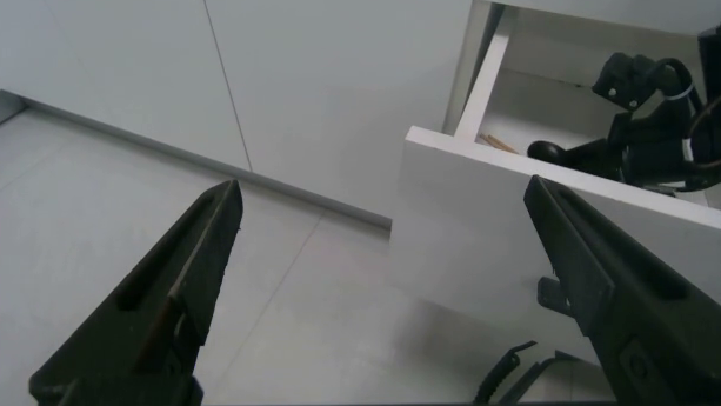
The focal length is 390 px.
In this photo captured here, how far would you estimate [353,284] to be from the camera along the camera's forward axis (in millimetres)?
800

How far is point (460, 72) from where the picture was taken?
517mm

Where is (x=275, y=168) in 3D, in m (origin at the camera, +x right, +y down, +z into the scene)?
(-0.179, -0.072, 0.812)

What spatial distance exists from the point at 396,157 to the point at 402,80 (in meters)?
0.15

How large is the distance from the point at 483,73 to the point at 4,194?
1139 millimetres

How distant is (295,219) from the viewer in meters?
0.90

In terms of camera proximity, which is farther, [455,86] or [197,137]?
[197,137]

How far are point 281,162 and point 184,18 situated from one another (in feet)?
1.00

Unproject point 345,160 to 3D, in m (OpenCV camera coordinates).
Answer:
(-0.028, -0.079, 0.718)

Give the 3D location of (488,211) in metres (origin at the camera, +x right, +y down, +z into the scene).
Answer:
(0.099, 0.006, 0.294)

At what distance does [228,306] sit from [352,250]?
0.28 meters

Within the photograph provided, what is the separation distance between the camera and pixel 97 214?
2.930 feet

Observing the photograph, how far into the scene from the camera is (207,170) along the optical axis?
38.43 inches

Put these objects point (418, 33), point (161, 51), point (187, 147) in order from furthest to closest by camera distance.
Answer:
point (187, 147) → point (161, 51) → point (418, 33)

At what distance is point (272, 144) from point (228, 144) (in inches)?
4.58

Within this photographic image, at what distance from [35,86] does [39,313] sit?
55.5 cm

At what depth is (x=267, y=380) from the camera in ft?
2.25

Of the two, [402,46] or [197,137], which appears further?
[197,137]

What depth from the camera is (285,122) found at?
702 millimetres

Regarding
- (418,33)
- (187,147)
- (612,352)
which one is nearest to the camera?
(612,352)

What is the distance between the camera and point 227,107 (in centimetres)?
72.9

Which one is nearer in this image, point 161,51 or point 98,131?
point 161,51

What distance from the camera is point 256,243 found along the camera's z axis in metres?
0.86
